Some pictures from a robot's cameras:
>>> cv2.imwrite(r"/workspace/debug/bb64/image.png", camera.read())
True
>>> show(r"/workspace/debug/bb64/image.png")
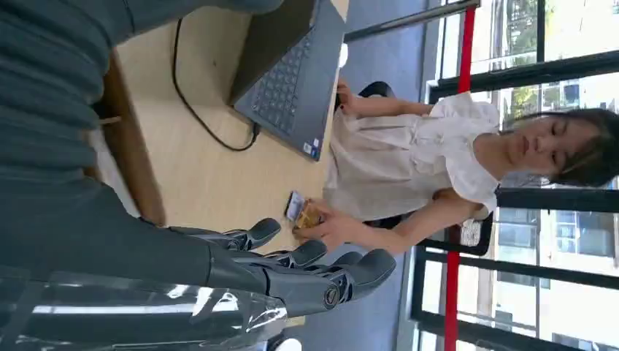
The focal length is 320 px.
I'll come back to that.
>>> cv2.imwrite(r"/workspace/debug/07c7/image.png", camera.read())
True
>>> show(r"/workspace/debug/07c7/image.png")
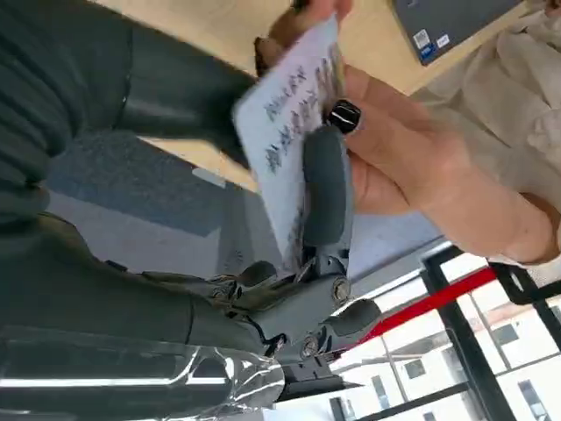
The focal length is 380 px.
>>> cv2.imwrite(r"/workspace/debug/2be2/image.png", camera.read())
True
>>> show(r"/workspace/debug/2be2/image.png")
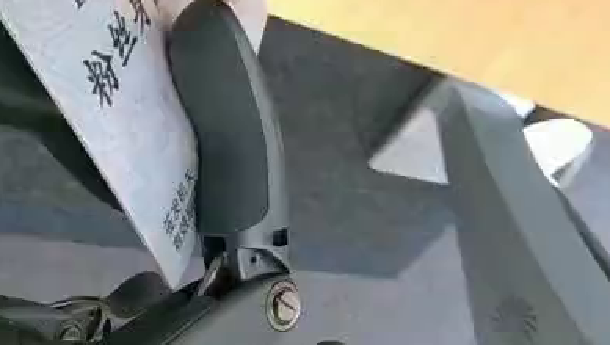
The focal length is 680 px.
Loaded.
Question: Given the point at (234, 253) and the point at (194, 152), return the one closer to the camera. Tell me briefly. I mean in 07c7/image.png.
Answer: The point at (194, 152) is in front.

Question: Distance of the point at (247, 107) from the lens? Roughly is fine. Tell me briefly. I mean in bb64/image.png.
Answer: Its depth is about 0.52 metres.

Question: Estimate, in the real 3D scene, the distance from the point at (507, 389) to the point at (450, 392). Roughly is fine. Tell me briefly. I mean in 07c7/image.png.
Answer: About 0.46 metres.

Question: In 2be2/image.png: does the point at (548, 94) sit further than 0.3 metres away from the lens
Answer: yes

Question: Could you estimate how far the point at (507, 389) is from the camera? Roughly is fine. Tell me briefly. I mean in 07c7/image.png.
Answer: I'd say 2.74 metres.

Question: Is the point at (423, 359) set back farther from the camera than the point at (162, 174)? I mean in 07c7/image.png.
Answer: yes

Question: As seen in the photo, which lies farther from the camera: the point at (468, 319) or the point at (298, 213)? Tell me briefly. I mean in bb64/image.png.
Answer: The point at (468, 319) is further.

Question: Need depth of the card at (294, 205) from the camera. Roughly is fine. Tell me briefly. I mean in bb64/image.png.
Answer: The card at (294, 205) sits about 0.63 metres away.

